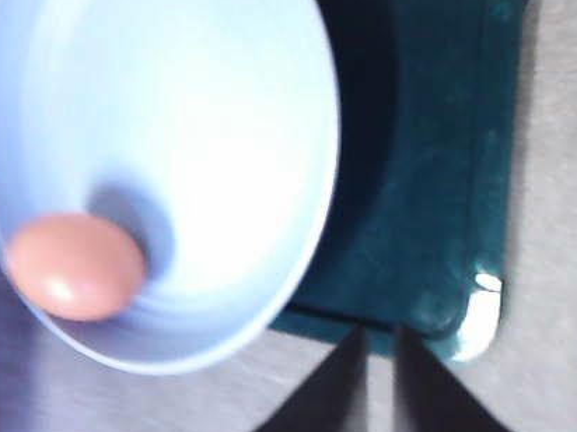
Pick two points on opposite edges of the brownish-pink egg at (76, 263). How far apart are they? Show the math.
True size: about 4.4 cm
Edge pixels: (76, 213), (76, 320)
Size in pixels = 320 - 213 = 107 px
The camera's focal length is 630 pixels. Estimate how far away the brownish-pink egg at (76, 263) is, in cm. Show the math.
Distance = focal length * true size / size in pixels = 630 * 4.4 / 107 = 25.9 cm
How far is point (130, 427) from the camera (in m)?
0.306
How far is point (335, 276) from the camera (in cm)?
24.4
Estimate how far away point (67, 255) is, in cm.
25.0
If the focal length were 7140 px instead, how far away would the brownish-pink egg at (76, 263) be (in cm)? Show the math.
Distance = focal length * true size / size in pixels = 7140 * 4.4 / 107 = 293.6 cm
